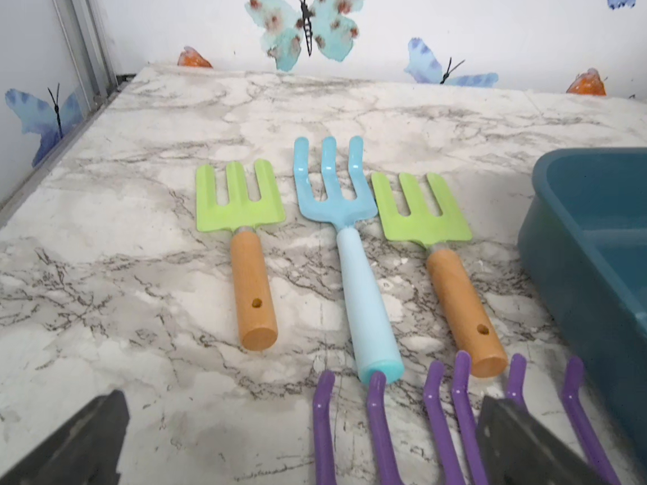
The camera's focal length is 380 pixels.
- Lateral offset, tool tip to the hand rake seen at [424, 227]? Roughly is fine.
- Right: 4 inches
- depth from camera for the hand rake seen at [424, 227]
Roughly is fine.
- 12 inches
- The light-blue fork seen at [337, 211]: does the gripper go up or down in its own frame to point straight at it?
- Down
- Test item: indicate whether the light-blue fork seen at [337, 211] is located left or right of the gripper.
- Right
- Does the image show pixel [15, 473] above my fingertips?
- No
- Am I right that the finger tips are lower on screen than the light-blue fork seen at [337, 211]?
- Yes
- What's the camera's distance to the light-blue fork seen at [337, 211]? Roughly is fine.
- 12 inches
